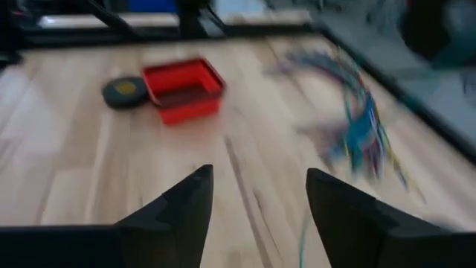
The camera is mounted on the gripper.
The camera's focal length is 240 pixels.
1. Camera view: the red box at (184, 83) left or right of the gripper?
left
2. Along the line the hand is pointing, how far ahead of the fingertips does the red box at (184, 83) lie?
roughly 351 mm
